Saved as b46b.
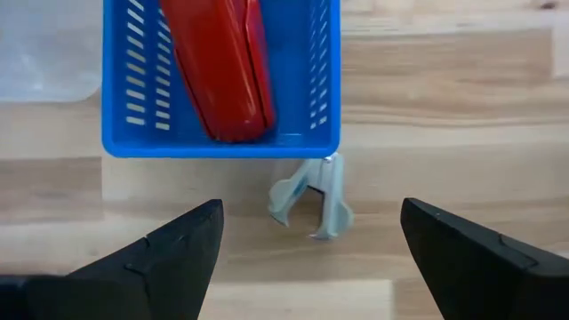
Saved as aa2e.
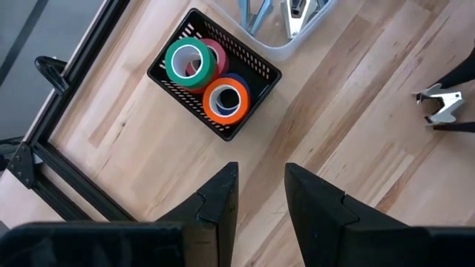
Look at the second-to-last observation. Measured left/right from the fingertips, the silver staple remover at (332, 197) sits 15 mm right.
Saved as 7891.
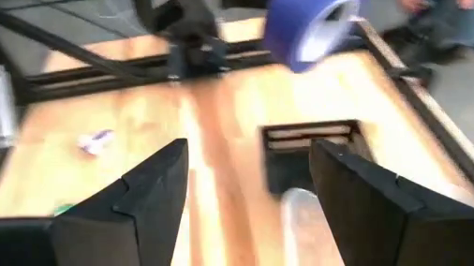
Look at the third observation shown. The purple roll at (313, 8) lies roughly 82 mm from the fingertips.
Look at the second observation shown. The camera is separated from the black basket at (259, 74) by 350 mm.
